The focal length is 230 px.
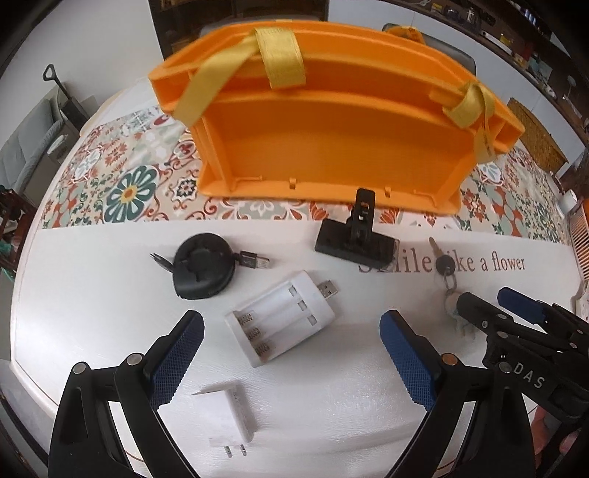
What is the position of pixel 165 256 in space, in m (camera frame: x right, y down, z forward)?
(-0.125, 0.007, 0.199)

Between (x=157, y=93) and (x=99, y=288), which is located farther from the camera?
(x=99, y=288)

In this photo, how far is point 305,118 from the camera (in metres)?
0.141

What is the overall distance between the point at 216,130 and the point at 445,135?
17.7 cm

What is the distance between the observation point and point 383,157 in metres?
0.170

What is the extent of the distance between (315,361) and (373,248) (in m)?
0.103

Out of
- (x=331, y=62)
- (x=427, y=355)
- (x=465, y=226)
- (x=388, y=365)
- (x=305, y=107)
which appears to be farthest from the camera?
(x=465, y=226)

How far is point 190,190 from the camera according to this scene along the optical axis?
0.231 meters

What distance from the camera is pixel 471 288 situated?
183mm

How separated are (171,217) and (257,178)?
10.3 cm

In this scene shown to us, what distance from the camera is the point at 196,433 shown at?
0.434 feet

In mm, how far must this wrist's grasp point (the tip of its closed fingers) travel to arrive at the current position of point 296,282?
45

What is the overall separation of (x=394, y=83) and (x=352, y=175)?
10.4 centimetres

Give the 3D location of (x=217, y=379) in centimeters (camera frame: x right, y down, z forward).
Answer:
(-6.0, 10.5, 15.5)

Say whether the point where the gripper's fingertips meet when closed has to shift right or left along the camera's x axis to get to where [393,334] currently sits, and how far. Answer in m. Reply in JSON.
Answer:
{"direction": "right", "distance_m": 0.048}

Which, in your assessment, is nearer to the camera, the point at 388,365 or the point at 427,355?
the point at 427,355

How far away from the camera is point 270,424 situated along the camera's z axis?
14.0 cm

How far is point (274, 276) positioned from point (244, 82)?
151 mm

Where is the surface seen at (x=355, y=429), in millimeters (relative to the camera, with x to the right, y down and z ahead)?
(52, 147, 137)

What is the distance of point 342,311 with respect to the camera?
0.588ft

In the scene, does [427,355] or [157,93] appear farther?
[157,93]

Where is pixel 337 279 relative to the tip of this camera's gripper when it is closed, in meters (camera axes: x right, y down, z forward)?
(0.039, -0.009, 0.060)

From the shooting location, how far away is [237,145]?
170mm

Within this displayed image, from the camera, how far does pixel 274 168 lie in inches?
7.75

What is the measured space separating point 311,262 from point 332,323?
5.6 centimetres

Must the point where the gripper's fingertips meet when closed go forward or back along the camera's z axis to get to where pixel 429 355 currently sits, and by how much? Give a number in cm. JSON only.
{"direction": "back", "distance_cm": 6.2}

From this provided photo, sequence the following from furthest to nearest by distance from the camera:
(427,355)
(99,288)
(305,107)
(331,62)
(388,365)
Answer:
1. (99,288)
2. (388,365)
3. (305,107)
4. (331,62)
5. (427,355)
